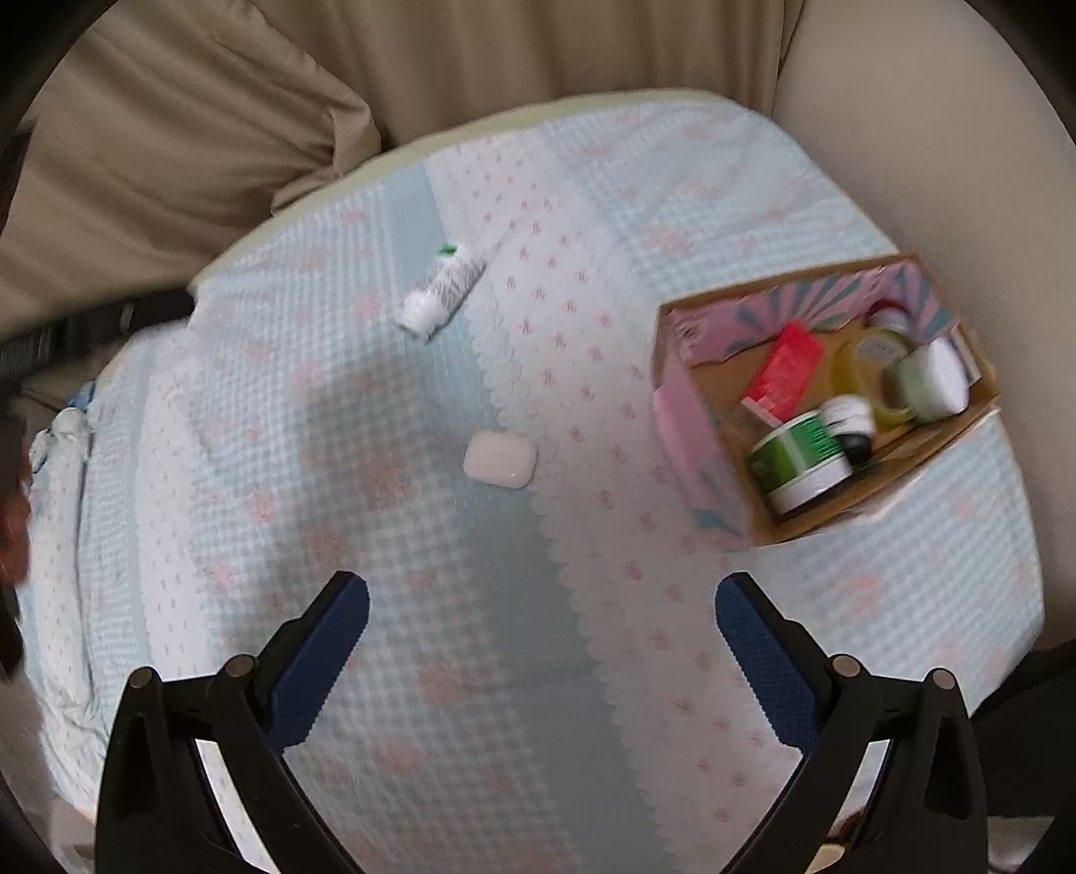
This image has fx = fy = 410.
1. Would the small white rounded case go between two walls 0.13 m apart?
yes
2. Give an estimate of the distance between the green-banded jar located at column 801, row 461 and the small black-and-white jar located at column 851, row 421.
They're about 0.070 m apart.
3. Can you measure the red carton located at column 787, row 370 to the small white rounded case located at column 502, row 459?
I'd say 0.240 m.
4. Tell me the distance from the viewpoint to the small white rounded case.
Roughly 0.328 m.
5. Distance from camera: which is greater, the green-banded jar located at column 801, row 461 or the red carton?
The red carton, by depth.
